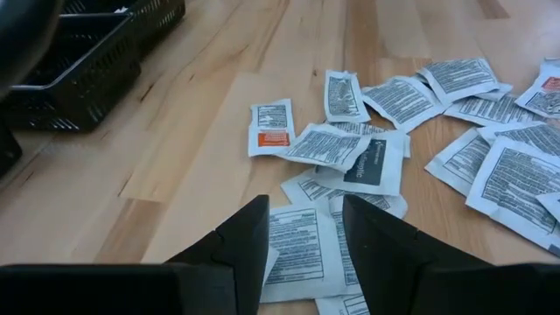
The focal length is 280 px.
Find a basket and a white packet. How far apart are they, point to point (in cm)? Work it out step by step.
Basket: pixel (71, 91), depth ≈ 19.4 cm
White packet: pixel (345, 108), depth ≈ 21.4 cm
Gap in the image plane ≈ 19.4 cm
Depth gap = 21.4 − 19.4 = 2.0 cm
Total distance = √(gap in the image plane² + depth gap²) = √(19.4² + 2.0²) = 19.5 cm
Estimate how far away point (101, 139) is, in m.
0.223
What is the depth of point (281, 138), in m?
0.199
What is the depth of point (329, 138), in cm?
18.7
